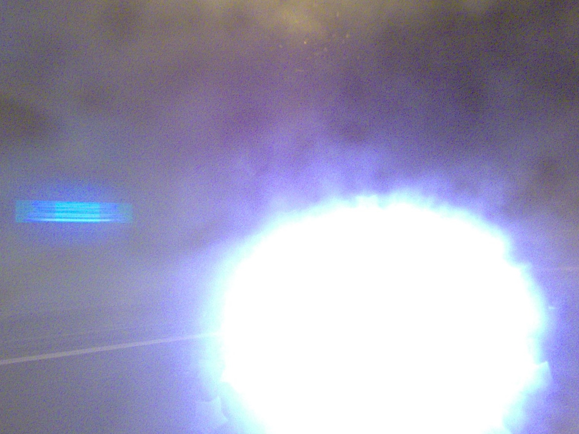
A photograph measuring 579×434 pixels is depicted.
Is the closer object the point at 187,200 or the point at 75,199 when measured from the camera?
the point at 75,199

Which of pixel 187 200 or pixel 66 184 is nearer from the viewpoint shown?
pixel 66 184

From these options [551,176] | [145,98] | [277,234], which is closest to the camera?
[145,98]

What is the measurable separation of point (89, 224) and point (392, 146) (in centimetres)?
592

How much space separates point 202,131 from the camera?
6.71 metres

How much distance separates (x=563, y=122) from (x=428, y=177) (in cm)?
528

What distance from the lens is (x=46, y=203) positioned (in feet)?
18.8

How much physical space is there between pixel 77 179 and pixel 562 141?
1230cm

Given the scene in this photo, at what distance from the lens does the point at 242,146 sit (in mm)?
7009

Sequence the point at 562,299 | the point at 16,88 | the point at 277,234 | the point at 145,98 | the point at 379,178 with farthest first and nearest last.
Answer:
the point at 379,178 → the point at 277,234 → the point at 145,98 → the point at 16,88 → the point at 562,299

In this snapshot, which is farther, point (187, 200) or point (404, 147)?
point (404, 147)

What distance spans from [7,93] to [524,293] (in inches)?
262

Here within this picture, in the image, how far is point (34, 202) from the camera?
224 inches

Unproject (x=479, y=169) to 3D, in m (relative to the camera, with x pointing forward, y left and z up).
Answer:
(9.99, -4.88, 1.16)

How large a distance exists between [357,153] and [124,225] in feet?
14.9

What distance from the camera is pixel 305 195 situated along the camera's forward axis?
7.63 metres

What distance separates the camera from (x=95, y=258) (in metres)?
5.93

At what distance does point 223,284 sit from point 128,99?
3.13m

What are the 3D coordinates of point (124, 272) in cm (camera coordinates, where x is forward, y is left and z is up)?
(608, 242, -79)

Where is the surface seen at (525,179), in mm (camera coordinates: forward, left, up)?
(10779, -6592, 990)

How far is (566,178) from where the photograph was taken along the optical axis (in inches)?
461

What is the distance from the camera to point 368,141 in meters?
8.22

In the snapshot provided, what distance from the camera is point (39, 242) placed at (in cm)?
567
